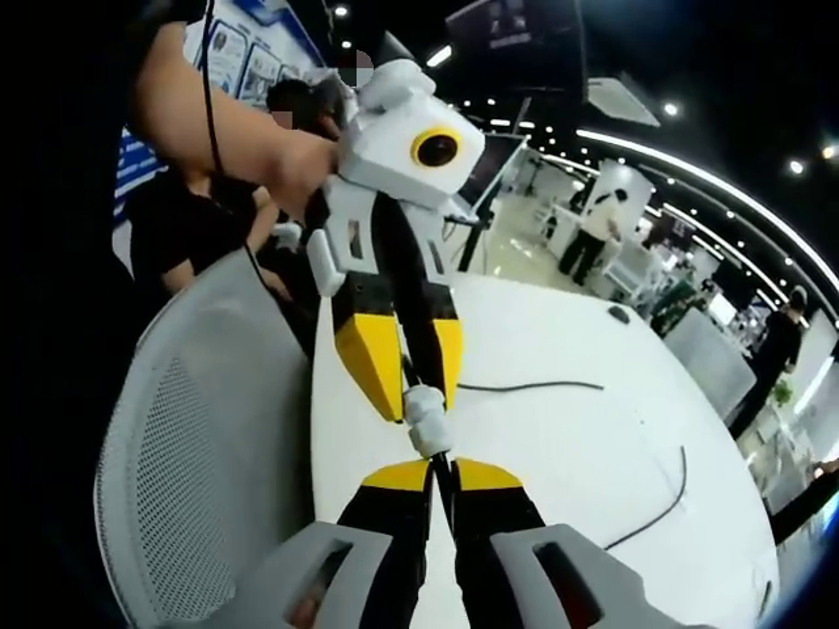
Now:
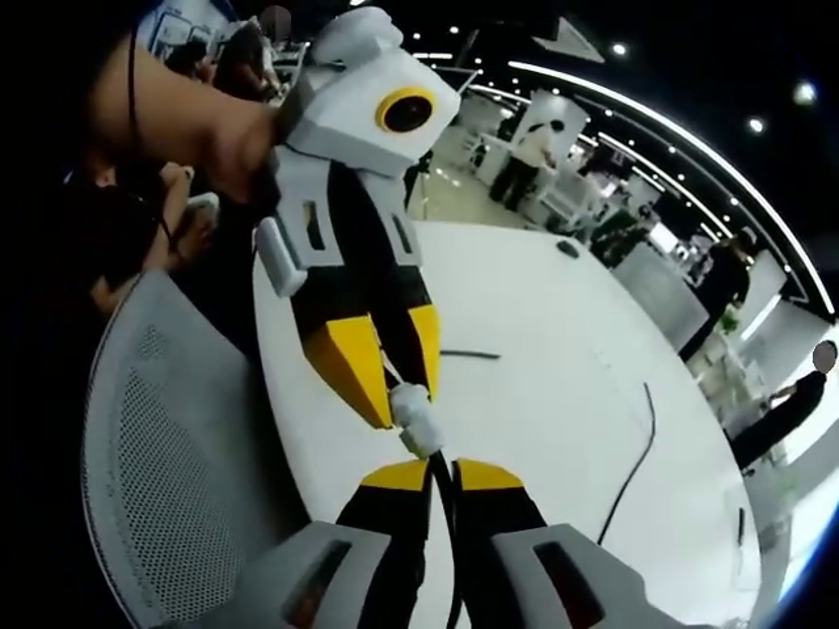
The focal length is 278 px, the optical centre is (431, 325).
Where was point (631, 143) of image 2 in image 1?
[693, 212]
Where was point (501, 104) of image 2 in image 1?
[573, 175]
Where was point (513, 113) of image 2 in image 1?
[584, 185]
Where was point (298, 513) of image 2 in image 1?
[308, 475]
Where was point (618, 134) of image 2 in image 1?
[681, 203]
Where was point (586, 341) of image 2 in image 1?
[623, 396]
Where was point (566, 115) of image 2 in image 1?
[631, 185]
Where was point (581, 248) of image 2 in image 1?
[633, 314]
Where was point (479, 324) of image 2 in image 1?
[516, 365]
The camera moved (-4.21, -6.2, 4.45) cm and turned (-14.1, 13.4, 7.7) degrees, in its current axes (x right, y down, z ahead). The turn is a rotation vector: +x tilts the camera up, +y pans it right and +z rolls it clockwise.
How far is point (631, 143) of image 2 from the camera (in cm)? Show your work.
Match in image 1: (693, 212)
Lens distortion: too large to triangulate
Depth by eye: about 362.9 cm
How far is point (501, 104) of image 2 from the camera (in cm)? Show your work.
Match in image 1: (573, 175)
Lens distortion: too large to triangulate
Depth by eye: about 423.2 cm
